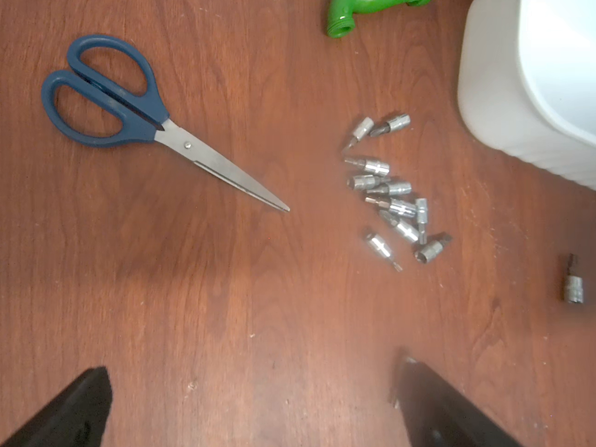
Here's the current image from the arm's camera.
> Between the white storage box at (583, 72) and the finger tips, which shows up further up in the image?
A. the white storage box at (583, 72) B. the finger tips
A.
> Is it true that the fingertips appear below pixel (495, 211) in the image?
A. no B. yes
B.
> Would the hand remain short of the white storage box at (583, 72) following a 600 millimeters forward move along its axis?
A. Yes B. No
B.
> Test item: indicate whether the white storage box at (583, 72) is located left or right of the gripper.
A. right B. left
A.
